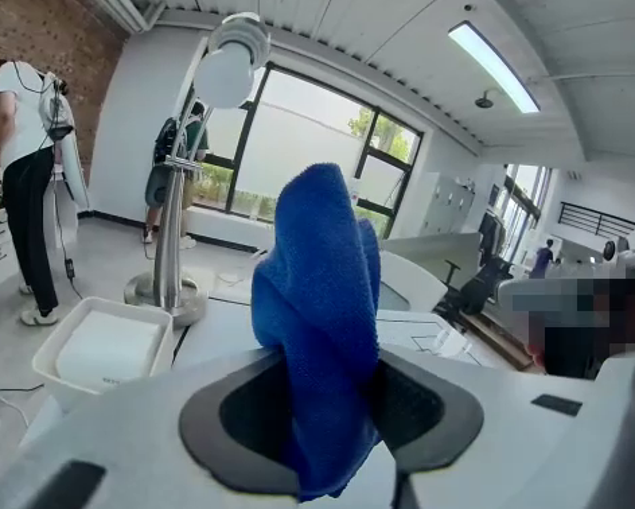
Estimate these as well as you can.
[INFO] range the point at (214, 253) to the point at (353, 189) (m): 1.88
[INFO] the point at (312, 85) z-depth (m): 2.38
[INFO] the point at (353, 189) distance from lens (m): 2.41
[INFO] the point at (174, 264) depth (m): 0.31
